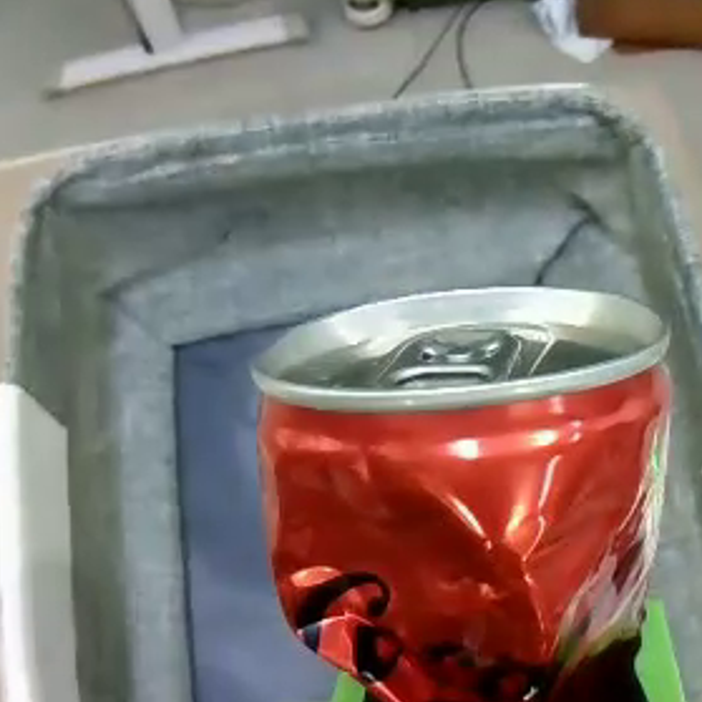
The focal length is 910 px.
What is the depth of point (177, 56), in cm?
143.5
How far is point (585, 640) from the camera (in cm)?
11.0
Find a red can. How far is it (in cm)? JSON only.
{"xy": [464, 444], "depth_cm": 9.8}
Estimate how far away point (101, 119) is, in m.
1.425
